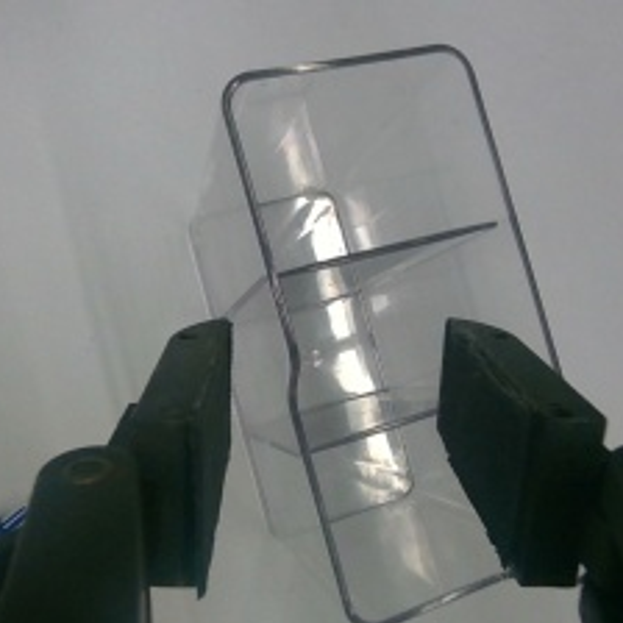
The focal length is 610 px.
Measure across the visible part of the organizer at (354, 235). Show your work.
Physical size ≈ 12.9 cm
Opposite edges: (306, 65), (453, 596)
Apparent size = √((453 − 306)² + (596 − 65)²) = 551 px
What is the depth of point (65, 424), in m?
0.210
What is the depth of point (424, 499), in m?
0.238
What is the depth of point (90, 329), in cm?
21.5
